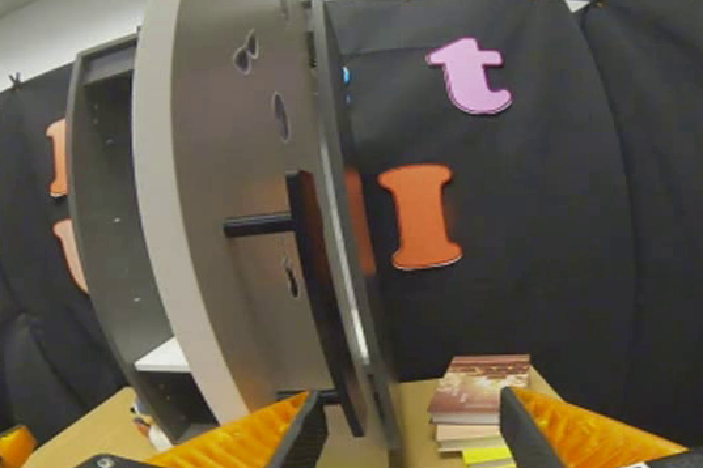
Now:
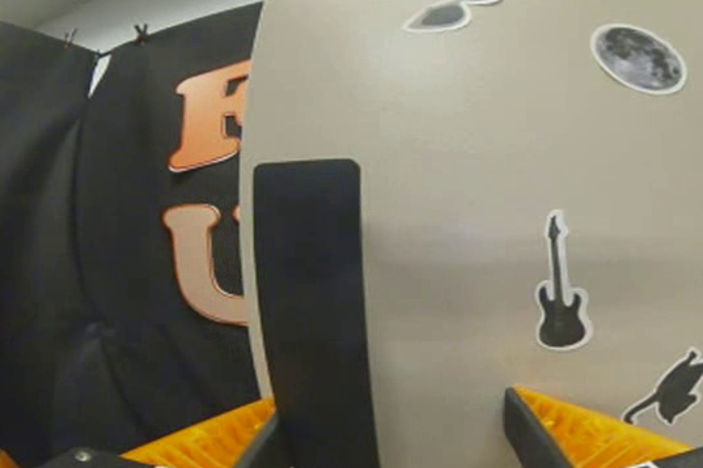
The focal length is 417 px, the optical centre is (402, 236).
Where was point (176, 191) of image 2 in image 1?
[58, 210]
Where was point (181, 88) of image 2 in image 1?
[49, 131]
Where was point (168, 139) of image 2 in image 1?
[46, 172]
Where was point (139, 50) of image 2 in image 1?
[15, 97]
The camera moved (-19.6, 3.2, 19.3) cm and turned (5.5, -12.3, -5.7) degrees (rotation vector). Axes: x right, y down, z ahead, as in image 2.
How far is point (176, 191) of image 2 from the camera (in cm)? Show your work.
Same point in image 1: (58, 210)
Lens distortion: too large to triangulate
Estimated depth ~ 75.9 cm
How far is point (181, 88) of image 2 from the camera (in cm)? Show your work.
Same point in image 1: (49, 131)
Lens distortion: too large to triangulate
Estimated depth ~ 74.9 cm
